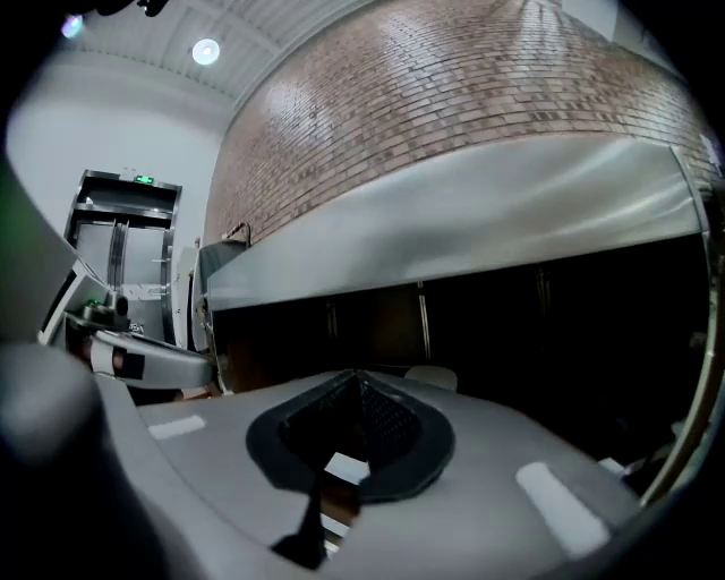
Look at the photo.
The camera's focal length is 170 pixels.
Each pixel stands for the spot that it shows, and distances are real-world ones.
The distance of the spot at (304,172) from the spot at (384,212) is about 107.9 centimetres.
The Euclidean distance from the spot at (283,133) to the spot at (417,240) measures 171.1 centimetres.
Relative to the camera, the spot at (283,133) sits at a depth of 107.1 centimetres.
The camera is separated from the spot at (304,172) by 90.6 centimetres.
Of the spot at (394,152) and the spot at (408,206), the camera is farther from the spot at (394,152).
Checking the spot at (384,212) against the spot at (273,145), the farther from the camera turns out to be the spot at (273,145).
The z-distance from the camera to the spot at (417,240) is 10.2 centimetres.
